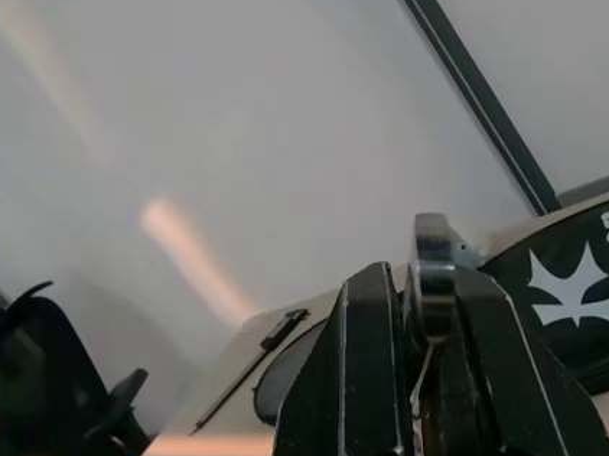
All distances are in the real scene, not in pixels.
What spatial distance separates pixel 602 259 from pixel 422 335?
0.470 m

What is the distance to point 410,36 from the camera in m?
0.850

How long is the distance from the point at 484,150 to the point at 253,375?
49.3 cm

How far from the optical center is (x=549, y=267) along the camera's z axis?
51.9 centimetres

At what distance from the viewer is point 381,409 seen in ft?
0.207

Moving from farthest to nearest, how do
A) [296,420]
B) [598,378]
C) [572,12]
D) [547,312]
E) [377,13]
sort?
[377,13] → [572,12] → [547,312] → [598,378] → [296,420]

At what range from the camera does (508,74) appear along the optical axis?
31.34 inches

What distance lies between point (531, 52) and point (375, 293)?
789 mm

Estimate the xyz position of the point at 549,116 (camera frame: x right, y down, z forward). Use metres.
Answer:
(0.355, -0.162, 0.796)

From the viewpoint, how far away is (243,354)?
924 millimetres

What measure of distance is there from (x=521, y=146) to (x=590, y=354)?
49.4cm

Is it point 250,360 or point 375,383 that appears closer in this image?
point 375,383

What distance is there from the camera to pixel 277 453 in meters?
0.064

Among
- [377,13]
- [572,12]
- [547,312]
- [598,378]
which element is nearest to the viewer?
[598,378]

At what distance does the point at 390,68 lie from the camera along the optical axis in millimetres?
887

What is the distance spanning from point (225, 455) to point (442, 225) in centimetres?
69.0

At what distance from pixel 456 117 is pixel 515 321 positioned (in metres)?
0.853

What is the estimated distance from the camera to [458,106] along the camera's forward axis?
871mm

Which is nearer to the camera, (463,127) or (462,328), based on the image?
(462,328)

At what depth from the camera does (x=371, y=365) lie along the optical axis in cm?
7.0

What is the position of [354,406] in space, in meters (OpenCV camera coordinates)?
(0.006, 0.020, 0.064)

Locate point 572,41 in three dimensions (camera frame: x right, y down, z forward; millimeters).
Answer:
(359, -251, 730)

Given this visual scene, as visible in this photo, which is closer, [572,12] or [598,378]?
[598,378]
